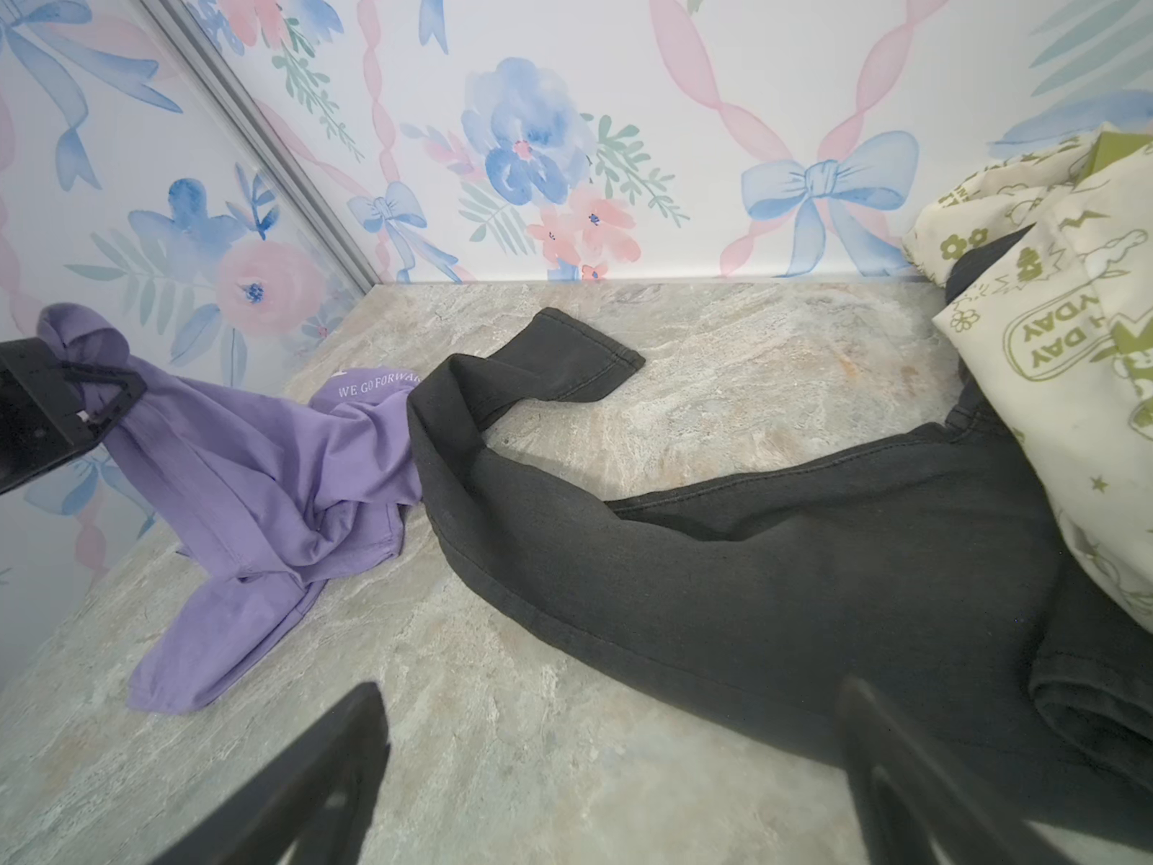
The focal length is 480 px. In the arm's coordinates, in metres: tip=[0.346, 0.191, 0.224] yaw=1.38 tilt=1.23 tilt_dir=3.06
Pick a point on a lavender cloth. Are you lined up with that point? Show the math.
Lavender cloth: at (282, 484)
Spot straight below the gripper: (731, 831)
Offset right in the picture ≈ -0.319 m
Offset up in the picture ≈ 0.217 m
Picture right, in the arm's axes = (cos(yaw), sin(yaw)) = (cos(1.38), sin(1.38)) = (0.190, 0.982)
Picture up, in the arm's axes = (-sin(yaw), cos(yaw)) = (-0.982, 0.190)
Move = offset right × picture right + offset up × picture up = -0.319 × (0.190, 0.982) + 0.217 × (-0.982, 0.190) = (-0.274, -0.272) m
Goal = tip + move = (0.346, 0.191) + (-0.274, -0.272) = (0.072, -0.081) m
Length of the move = √((-0.274)² + (-0.272)²) = 0.386 m
Lined up (within 0.02 m)? 0.386 ≥ 0.02, so no
